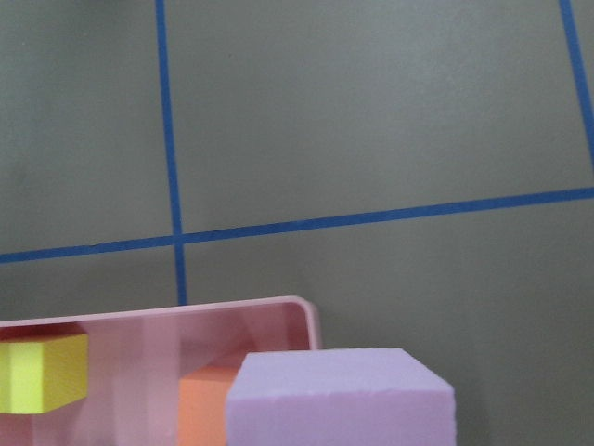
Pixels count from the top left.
Out of point (183, 229) and point (497, 417), which one is the farther away?
point (183, 229)
Estimate the true distance between point (586, 210) and point (501, 299).
4.2 inches
What's the camera depth reading for point (359, 367)?
5.5 inches
Estimate the true distance between point (287, 327) and point (397, 57).
11.0 inches
Between point (359, 367) and point (497, 417), how far is it?
11.7 inches
